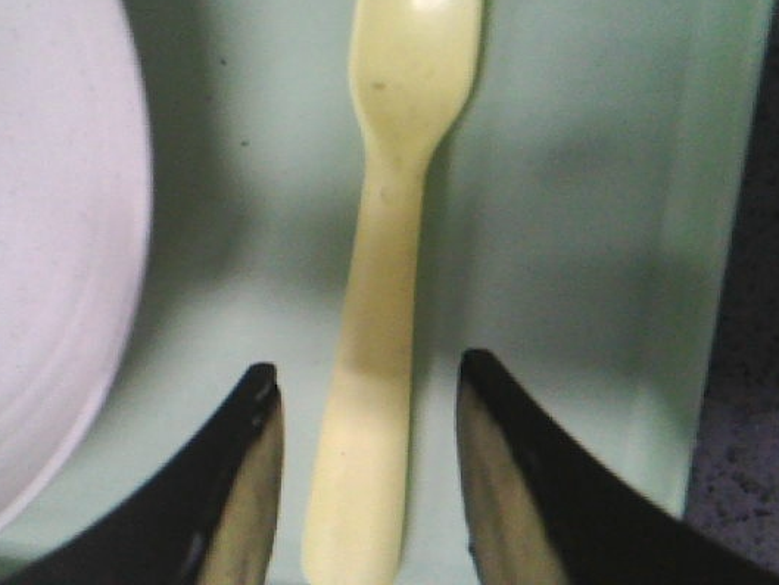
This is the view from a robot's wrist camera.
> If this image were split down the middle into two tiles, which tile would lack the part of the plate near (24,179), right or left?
right
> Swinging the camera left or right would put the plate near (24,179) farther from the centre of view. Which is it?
right
